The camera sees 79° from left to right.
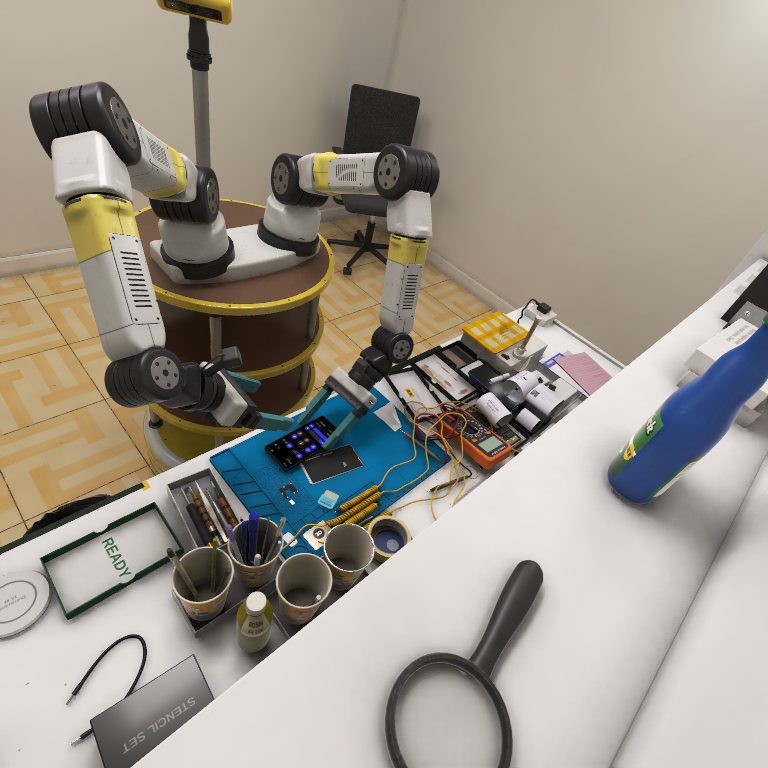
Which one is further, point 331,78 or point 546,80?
point 331,78

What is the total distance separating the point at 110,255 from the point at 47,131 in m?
0.182

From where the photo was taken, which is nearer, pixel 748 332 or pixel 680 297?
pixel 748 332

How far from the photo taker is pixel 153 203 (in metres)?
0.981

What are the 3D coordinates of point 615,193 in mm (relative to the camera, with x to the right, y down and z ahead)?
(1177, -968, 2362)

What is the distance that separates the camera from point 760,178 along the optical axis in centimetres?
194.8

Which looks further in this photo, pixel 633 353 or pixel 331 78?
pixel 331 78

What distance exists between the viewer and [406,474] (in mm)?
1036

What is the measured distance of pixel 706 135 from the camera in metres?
2.025

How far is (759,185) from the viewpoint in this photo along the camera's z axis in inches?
77.08

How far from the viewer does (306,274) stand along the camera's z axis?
4.150ft

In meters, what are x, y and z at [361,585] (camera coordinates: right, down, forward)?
(-0.018, 0.158, 0.365)

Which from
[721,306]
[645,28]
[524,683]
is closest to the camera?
[524,683]

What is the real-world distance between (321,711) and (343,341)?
2282 millimetres

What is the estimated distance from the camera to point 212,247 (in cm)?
107.2

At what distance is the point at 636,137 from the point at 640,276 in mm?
660

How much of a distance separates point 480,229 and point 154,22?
6.529 ft

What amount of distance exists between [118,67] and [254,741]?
8.840ft

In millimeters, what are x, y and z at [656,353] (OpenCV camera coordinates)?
(428, -48, 729)

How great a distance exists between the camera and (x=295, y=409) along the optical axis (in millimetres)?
1517

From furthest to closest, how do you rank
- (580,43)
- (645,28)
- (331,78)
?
(331,78) → (580,43) → (645,28)

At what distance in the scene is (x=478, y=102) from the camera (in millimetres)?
2715

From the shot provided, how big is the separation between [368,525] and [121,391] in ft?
1.686
